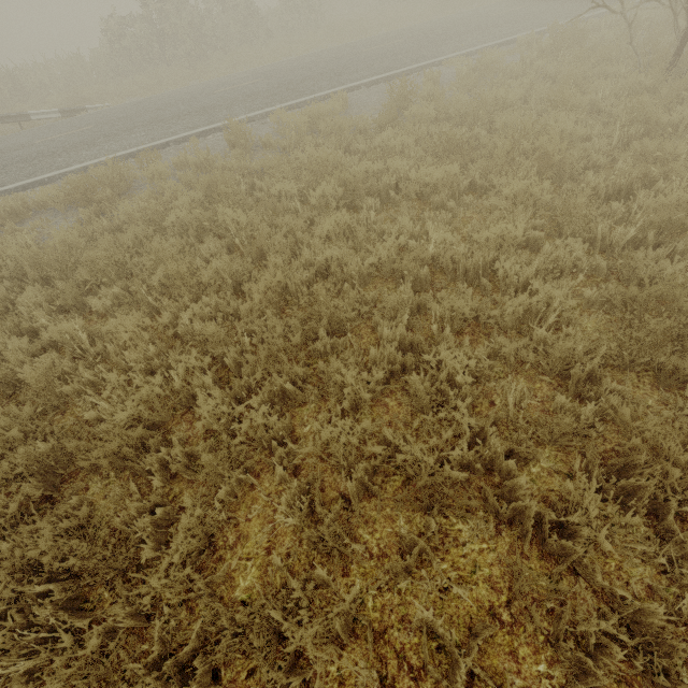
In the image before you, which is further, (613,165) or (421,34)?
(421,34)

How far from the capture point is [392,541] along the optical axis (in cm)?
250

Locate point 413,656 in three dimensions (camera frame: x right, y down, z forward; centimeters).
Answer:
(42, 191, 211)

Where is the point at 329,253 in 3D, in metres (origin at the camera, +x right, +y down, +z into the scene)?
(-0.19, -1.18, 4.48)

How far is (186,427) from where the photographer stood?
3.47 metres

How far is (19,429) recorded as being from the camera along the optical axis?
325cm

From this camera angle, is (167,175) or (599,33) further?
(599,33)

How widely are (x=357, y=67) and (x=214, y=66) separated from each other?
33.2 ft

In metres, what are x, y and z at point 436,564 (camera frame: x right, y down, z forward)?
(0.59, 1.41, 2.19)

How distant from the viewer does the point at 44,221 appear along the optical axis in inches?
282

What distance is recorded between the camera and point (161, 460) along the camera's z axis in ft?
10.1

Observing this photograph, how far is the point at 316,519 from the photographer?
107 inches

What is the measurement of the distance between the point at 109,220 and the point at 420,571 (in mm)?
7412

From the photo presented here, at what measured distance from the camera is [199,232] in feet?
18.3

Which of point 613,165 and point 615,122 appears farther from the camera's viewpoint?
point 615,122

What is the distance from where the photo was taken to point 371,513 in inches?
106

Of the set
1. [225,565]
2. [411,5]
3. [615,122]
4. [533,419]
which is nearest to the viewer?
[225,565]

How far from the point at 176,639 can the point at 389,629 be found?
4.60 feet

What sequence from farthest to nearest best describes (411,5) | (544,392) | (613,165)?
(411,5) → (613,165) → (544,392)

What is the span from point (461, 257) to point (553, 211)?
78.0 inches

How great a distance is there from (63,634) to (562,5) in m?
21.2

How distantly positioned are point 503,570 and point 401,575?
2.31ft

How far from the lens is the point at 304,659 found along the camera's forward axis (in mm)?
2172
